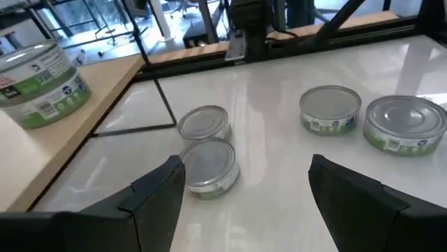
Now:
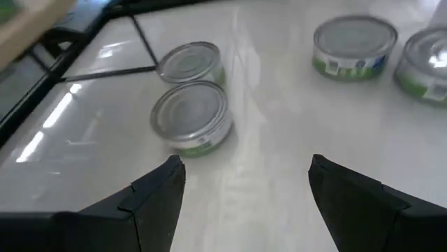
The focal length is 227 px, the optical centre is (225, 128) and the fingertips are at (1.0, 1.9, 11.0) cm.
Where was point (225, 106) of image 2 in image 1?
[233, 158]
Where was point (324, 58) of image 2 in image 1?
[308, 118]
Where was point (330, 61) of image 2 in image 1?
[313, 121]
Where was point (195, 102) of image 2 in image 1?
[209, 155]
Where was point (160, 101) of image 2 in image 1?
[181, 155]
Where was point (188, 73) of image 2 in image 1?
[203, 131]
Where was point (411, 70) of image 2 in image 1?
[372, 128]
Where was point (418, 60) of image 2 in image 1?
[376, 120]
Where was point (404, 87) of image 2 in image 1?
[370, 141]
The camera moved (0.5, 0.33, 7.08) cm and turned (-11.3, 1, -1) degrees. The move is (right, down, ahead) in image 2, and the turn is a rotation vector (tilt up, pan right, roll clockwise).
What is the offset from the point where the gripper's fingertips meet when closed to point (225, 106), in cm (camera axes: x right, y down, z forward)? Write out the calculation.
Same point in image 1: (233, 158)
Lens distortion: small
With the camera's turn undone = (233, 158) rotated by (11.3, -1, 1) degrees = (229, 113)
Disparity in y = 113 - 106 = 7 px, too small to triangulate
Depth by eye ≈ 23.7 cm
Right of the camera = (x - centre x) · depth / focal length = (225 - 225) · 23.7 / 227 = 0.0 cm
Down from the camera = (y - centre y) · depth / focal length = (106 - 128) · 23.7 / 227 = -2.3 cm
Offset = (right, down, depth) - fingertips = (0.0, -2.3, 23.7) - (1.0, 1.9, 11.0) = (-1.0, -4.2, 12.7) cm
Is that point where the fingertips would close? no
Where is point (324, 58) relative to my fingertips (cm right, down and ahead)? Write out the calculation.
Same point in image 1: (308, 118)
Lens distortion: small
With the camera's turn undone = (308, 118) rotated by (11.3, -1, 1) degrees = (306, 74)
Disparity in x = 306 - 324 = -18 px
Pixels from centre = 306 - 225 = 81 px
Depth = (focal length · move right - pixels from centre · move ahead) / disparity = (227 · 0.5 - 81 · 7.08) / (-18) = (113.5 - 573.48) / (-18) = -459.98 / (-18) = 25.6 cm
Right of the camera = (x - centre x) · depth / focal length = (324 - 225) · 25.6 / 227 = 11.2 cm
Down from the camera = (y - centre y) · depth / focal length = (58 - 128) · 25.6 / 227 = -7.9 cm
Offset = (right, down, depth) - fingertips = (11.2, -7.9, 25.6) - (1.0, 1.9, 11.0) = (10.2, -9.8, 14.6) cm
Is that point where the fingertips would close? no
